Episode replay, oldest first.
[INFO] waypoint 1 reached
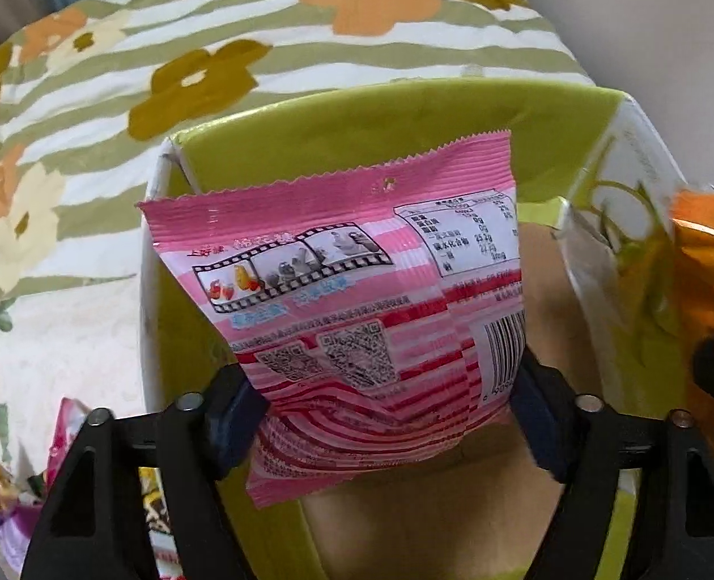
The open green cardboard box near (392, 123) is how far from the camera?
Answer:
0.151 metres.
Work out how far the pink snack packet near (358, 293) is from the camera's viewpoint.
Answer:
0.078 metres.
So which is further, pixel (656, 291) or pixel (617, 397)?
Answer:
Pixel (617, 397).
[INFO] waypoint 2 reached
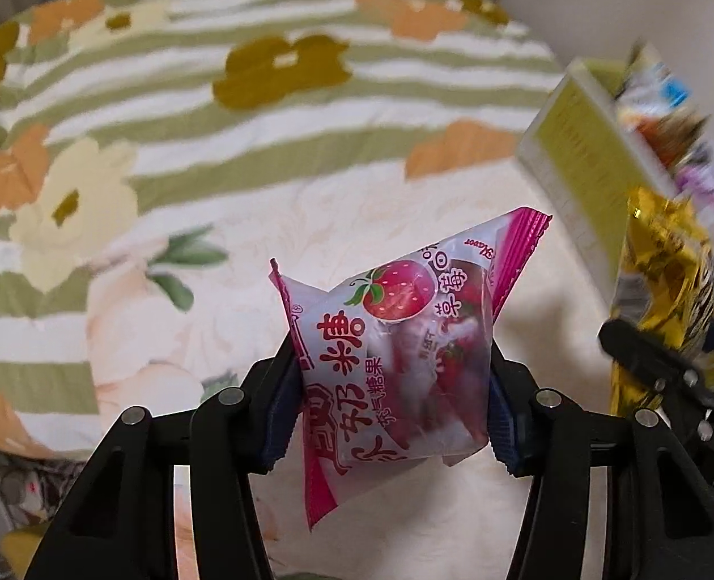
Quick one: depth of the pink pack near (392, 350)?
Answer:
0.099 metres.
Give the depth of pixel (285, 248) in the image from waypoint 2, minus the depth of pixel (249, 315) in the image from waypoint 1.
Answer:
0.171 metres.
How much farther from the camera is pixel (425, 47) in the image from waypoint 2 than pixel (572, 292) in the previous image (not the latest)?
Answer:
0.447 metres.
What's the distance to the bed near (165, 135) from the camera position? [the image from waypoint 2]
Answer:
0.482 metres.
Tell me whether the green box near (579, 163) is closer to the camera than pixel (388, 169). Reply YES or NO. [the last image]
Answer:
YES.
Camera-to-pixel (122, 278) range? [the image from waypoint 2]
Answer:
0.220 metres.
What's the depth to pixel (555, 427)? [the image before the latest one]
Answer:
0.068 metres.
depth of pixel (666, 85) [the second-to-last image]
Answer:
0.415 metres.
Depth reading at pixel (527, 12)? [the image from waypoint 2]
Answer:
0.885 metres.
